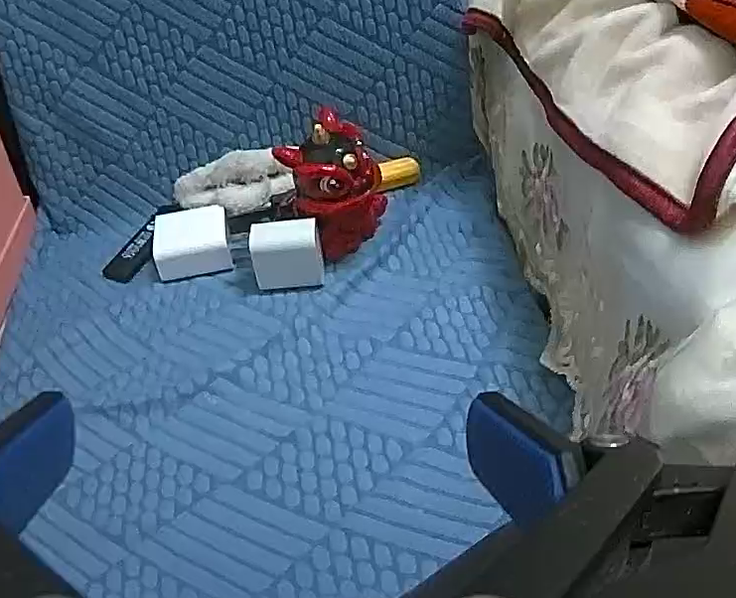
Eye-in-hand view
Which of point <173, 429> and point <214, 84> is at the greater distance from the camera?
Point <214, 84>.
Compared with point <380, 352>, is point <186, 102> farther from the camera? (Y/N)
Y.
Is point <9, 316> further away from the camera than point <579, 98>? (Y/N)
Y.
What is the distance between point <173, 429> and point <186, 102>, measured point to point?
Around 25 centimetres.
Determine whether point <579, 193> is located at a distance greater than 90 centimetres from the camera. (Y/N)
N.
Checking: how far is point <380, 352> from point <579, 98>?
Around 18 centimetres.
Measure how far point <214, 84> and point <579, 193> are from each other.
Around 28 centimetres.
